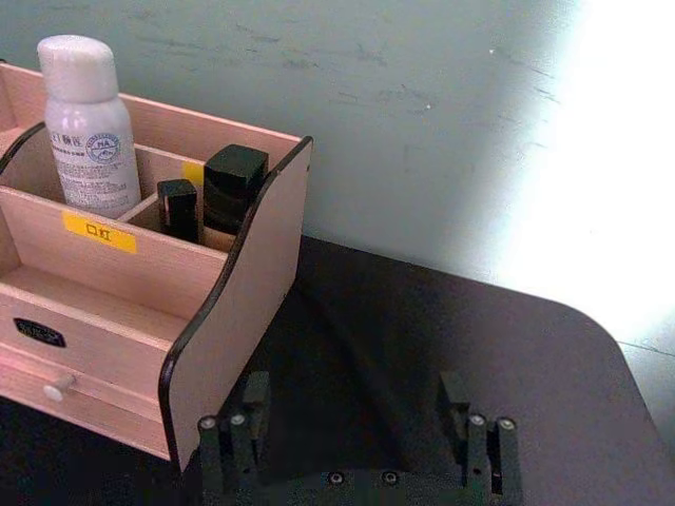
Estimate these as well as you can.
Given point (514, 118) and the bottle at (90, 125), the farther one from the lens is point (514, 118).
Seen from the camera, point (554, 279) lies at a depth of 43.0 cm.
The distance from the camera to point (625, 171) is 35.5 cm.
